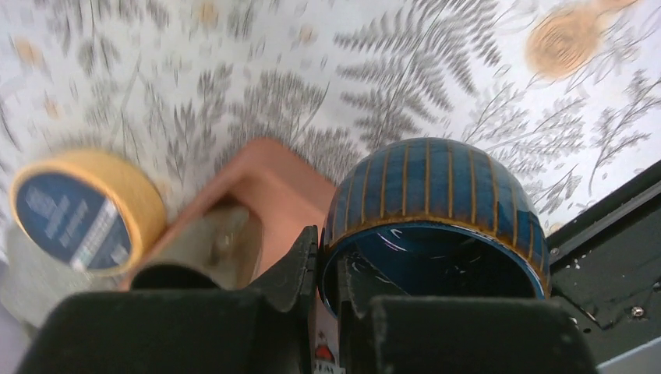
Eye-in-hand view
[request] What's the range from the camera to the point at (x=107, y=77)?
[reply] 10 in
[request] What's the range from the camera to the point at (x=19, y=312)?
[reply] 14 in
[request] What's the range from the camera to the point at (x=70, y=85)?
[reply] 10 in
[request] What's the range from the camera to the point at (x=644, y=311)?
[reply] 11 in
